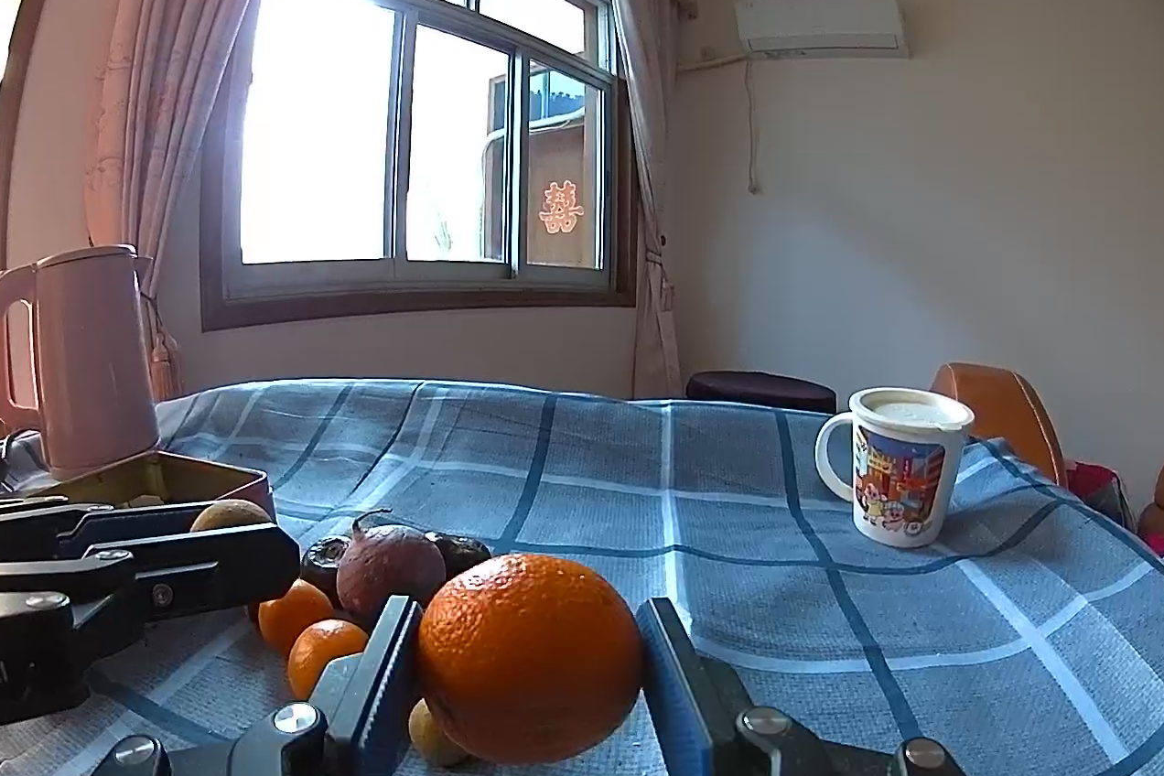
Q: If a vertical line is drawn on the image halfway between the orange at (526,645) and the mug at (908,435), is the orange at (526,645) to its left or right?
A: left
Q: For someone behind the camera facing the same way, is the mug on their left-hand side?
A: no
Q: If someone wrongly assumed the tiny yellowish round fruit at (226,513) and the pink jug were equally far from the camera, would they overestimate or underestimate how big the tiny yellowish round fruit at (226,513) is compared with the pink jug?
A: overestimate
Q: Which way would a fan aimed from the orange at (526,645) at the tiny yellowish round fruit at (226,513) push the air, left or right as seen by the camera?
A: left
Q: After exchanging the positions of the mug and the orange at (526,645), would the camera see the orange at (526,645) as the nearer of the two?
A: no
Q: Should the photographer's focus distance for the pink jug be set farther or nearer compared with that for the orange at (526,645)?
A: farther
